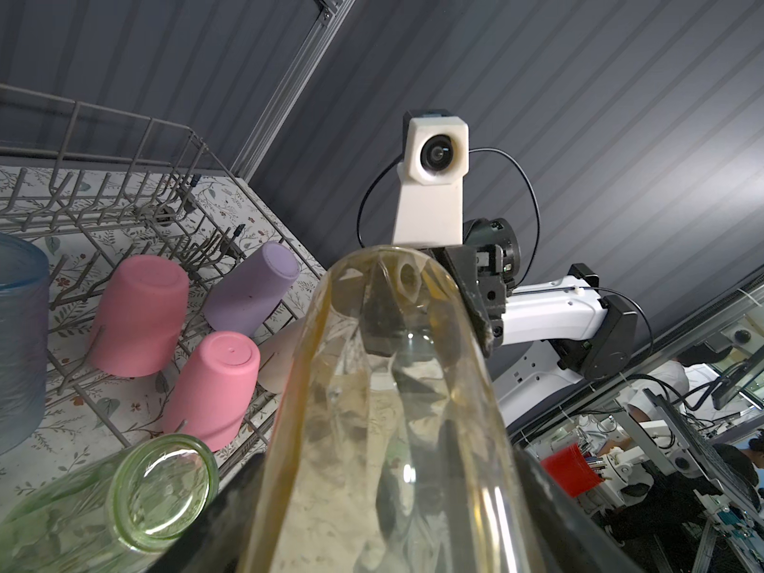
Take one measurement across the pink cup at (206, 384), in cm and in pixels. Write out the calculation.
True span ≈ 7.1 cm
Endpoints: (180, 374), (249, 401)
Span in pixels = sqrt((249 - 180)^2 + (401 - 374)^2) = 74 px
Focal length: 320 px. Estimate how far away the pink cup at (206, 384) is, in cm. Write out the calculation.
Distance = focal length * true span / span in pixels = 320 * 7.1 / 74 = 30.7 cm
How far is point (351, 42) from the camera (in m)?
0.740
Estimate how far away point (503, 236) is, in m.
0.298
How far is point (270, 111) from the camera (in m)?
0.815
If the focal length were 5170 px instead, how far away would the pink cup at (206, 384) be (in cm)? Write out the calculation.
Distance = focal length * true span / span in pixels = 5170 * 7.1 / 74 = 496.0 cm
